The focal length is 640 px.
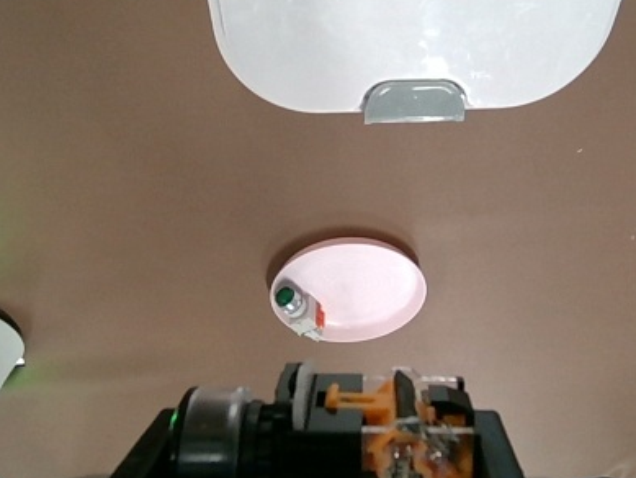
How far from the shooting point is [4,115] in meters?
0.580

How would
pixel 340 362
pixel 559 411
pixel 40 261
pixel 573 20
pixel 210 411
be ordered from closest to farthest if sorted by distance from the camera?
pixel 210 411 → pixel 573 20 → pixel 40 261 → pixel 340 362 → pixel 559 411

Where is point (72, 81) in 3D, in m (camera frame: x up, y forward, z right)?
(0.136, 0.555, -0.209)

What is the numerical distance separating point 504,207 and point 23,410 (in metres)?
0.735

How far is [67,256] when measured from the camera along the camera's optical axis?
71.6 centimetres

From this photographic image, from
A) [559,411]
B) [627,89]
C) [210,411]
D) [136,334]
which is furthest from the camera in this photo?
[559,411]

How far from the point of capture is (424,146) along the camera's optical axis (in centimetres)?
60.8

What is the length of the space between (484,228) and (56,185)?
1.465ft

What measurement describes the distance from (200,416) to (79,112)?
0.500 m

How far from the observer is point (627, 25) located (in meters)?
0.517

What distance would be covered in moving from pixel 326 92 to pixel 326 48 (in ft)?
0.099

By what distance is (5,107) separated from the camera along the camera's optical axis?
1.884 feet

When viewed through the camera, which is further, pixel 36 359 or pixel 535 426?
pixel 535 426

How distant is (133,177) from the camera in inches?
24.95

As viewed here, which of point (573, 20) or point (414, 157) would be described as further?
point (414, 157)

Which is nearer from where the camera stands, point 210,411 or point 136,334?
point 210,411

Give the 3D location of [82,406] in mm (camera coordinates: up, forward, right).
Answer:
(-240, 945, -336)

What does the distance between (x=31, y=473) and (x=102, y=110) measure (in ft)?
2.544

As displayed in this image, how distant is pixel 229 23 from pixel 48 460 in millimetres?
937

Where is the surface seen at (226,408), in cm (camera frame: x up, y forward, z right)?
(-3.6, 13.9, -1.9)

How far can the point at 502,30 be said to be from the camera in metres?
0.357

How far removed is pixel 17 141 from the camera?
0.601 meters

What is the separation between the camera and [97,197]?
651mm
